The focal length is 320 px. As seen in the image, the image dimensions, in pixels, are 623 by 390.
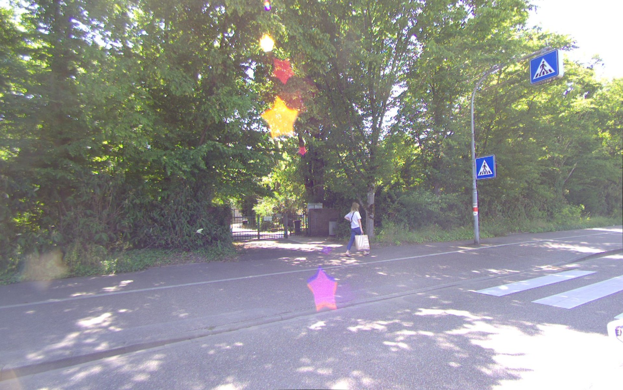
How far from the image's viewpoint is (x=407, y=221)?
49.6 feet

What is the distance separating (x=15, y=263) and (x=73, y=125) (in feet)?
13.1

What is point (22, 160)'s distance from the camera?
26.9 feet

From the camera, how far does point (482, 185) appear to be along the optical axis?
689 inches

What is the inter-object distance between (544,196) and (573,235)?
586 centimetres

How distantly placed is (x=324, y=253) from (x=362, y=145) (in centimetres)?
465

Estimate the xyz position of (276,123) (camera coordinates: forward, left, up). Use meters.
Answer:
(9.59, 1.11, 2.11)

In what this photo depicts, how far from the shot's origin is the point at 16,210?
8.27 meters

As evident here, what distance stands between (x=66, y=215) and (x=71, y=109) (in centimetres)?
271

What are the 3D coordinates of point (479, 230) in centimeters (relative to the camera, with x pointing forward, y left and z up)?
(1449, -749, -144)

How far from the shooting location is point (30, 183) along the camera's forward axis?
7.92 m

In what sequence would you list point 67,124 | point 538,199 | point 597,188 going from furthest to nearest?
point 597,188
point 538,199
point 67,124

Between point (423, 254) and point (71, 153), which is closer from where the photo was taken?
point (71, 153)

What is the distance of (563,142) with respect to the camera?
22.5 meters

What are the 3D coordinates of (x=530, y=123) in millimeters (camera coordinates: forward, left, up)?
(16705, -11314, 3675)

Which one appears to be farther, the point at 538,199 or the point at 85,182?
the point at 538,199

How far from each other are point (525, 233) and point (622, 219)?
1389 cm

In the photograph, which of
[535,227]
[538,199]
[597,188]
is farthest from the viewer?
[597,188]

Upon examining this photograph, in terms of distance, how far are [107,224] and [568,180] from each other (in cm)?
2790

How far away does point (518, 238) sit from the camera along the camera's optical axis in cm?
1297

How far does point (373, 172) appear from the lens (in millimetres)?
12303

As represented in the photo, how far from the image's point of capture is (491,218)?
16.2m

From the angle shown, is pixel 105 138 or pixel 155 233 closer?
pixel 105 138
